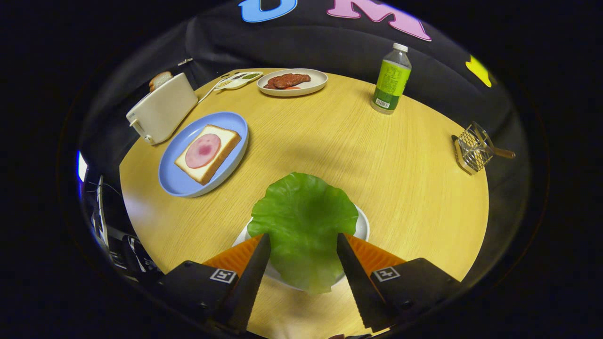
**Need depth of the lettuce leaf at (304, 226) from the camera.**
6.1 in or so.

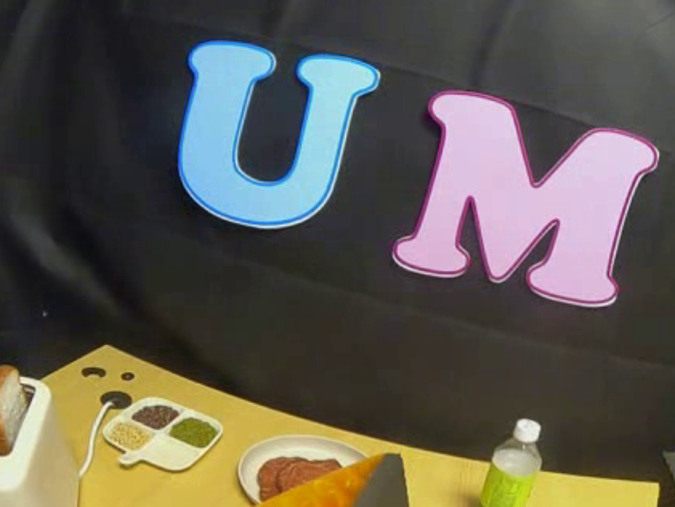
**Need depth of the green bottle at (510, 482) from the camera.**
21.6 in or so.

